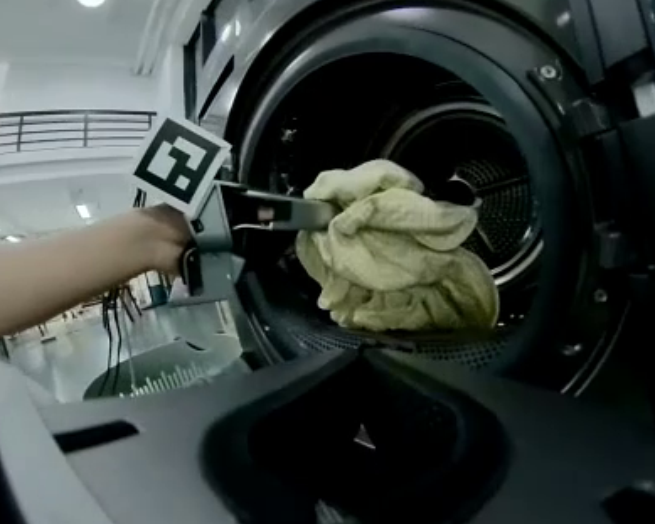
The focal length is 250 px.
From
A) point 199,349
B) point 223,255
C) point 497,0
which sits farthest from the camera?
point 199,349

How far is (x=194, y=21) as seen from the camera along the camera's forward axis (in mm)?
3140

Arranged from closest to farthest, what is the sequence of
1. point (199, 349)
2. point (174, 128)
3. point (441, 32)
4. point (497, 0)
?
1. point (497, 0)
2. point (441, 32)
3. point (174, 128)
4. point (199, 349)

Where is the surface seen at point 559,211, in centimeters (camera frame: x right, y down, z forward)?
(13.9, -2.6, 11.4)

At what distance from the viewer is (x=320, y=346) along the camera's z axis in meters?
0.344

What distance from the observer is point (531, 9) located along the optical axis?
7.5 centimetres

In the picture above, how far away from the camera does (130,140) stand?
4201 millimetres

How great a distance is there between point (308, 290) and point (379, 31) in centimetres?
35.7

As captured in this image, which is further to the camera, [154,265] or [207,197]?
[154,265]

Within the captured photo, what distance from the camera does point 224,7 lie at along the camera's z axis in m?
2.690

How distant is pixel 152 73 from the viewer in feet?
14.294

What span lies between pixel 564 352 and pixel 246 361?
0.451 meters

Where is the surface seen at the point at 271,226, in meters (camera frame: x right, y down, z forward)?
(-0.049, -0.030, 0.221)

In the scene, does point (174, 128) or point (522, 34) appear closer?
point (522, 34)

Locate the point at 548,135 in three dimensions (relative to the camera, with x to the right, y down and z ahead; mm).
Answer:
(130, -71, 105)

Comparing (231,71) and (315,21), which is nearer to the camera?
(315,21)

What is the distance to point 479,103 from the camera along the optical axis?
44.2cm

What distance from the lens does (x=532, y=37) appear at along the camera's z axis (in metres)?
0.086

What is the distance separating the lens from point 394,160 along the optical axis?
0.651 meters

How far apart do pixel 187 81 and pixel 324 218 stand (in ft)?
17.881

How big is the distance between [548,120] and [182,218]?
0.926 ft

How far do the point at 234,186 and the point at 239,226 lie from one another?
3.6cm
